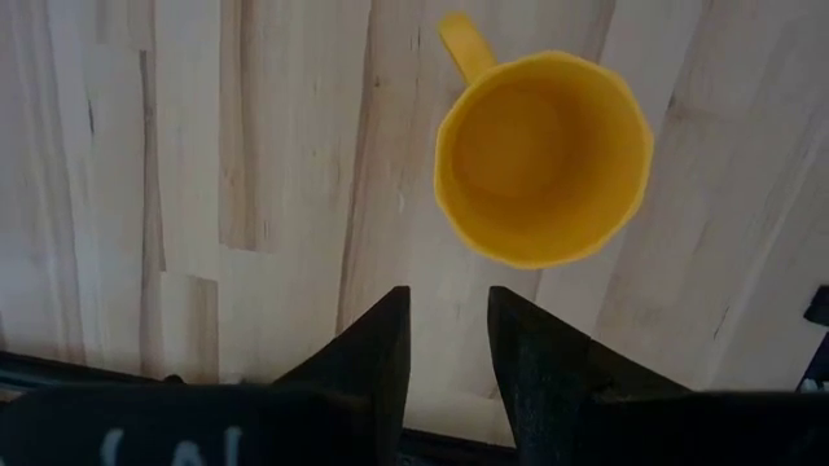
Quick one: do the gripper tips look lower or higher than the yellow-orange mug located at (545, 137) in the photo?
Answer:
lower
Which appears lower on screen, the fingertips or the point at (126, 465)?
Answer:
the point at (126, 465)
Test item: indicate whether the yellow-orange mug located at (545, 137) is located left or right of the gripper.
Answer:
right
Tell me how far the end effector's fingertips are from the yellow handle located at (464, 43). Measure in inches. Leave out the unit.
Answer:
4.8
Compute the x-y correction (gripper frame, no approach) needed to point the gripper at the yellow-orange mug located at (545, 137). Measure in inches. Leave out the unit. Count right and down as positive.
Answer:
(2.7, -1.0)
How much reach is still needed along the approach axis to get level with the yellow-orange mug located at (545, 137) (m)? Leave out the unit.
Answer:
0.165
